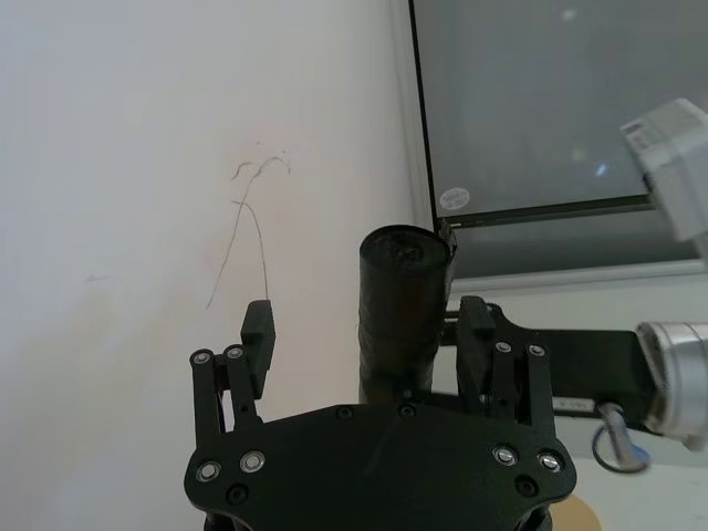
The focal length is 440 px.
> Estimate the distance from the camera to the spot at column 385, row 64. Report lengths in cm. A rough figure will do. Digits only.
77
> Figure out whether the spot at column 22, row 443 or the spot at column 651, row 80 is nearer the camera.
spot at column 22, row 443
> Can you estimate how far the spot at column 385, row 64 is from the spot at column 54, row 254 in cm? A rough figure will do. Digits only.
69
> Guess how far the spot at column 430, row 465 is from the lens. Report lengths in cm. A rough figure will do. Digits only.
11
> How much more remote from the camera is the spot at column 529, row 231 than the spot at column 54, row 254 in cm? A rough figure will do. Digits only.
80
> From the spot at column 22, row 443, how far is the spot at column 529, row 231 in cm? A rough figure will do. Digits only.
100
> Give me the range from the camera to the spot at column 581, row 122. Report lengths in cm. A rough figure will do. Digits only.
88
